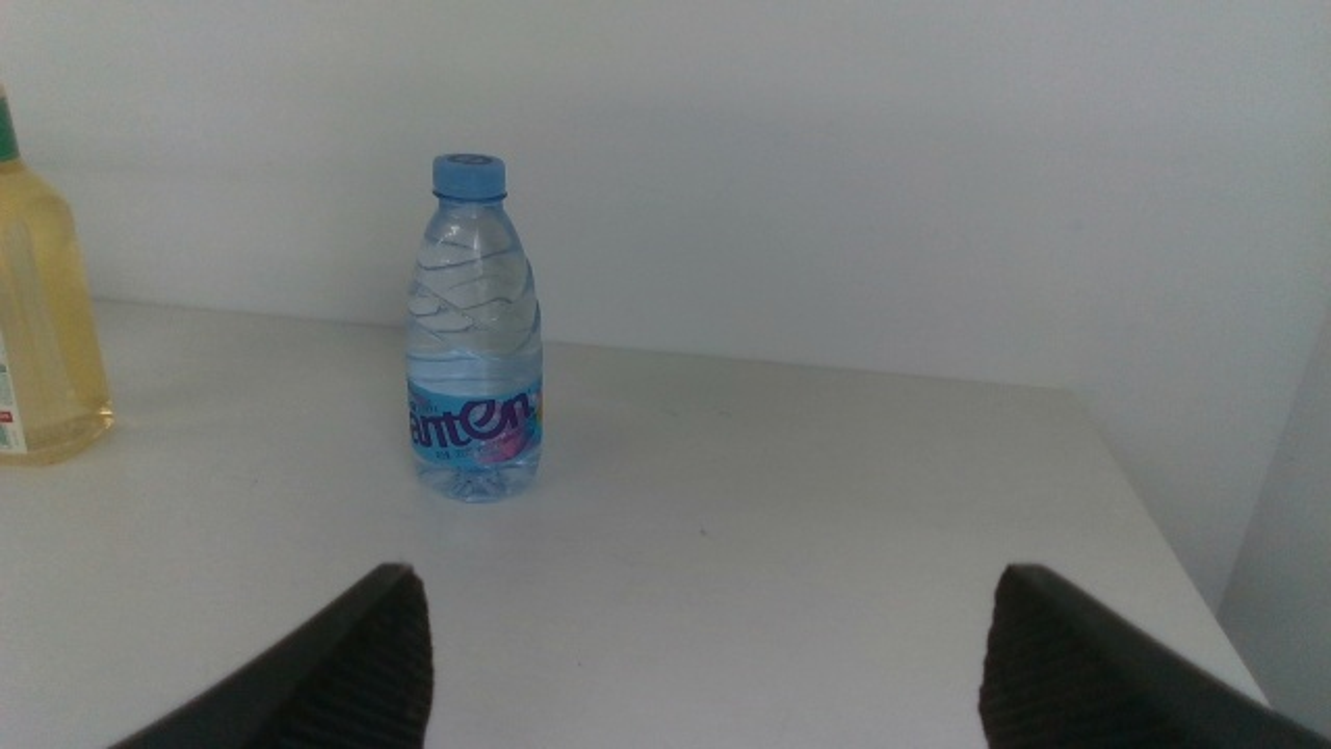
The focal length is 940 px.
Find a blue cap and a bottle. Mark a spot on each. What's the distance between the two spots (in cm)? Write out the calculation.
Blue cap: pixel (468, 173), depth ≈ 42.8 cm
Bottle: pixel (473, 321), depth ≈ 44.3 cm
Offset across the image ≈ 6.6 cm
Depth offset = 44.3 − 42.8 = 1.5 cm
Total distance = √(offset across the image² + depth offset²) = √(6.6² + 1.5²) = 6.8 cm
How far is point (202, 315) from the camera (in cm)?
68.0
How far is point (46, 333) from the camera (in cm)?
46.8
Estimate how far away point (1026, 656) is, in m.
0.106
